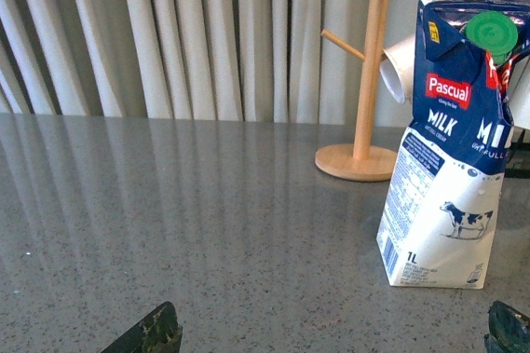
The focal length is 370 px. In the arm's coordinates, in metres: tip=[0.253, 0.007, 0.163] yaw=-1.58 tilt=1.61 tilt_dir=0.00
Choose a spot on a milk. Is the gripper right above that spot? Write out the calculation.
Milk: at (452, 158)
Going straight down, the gripper lands: below the image
Gap right in the image ≈ 0.094 m
Gap up in the image ≈ 0.153 m
Image right, in the arm's axes = (cos(yaw), sin(yaw)) = (cos(-1.58), sin(-1.58)) = (-0.009, -1.000)
Image up, in the arm's axes = (-sin(yaw), cos(yaw)) = (1.000, -0.009)
Move = gap right * image right + gap up * image up = 0.094 * (-0.009, -1.000) + 0.153 * (1.000, -0.009) = (0.152, -0.095) m
Target = tip + move = (0.253, 0.007) + (0.152, -0.095) = (0.405, -0.088) m
Distance to move = sqrt(0.152^2 + (-0.095)^2) = 0.179 m
Lined up (within 0.02 m)? 0.179 >= 0.02, so no
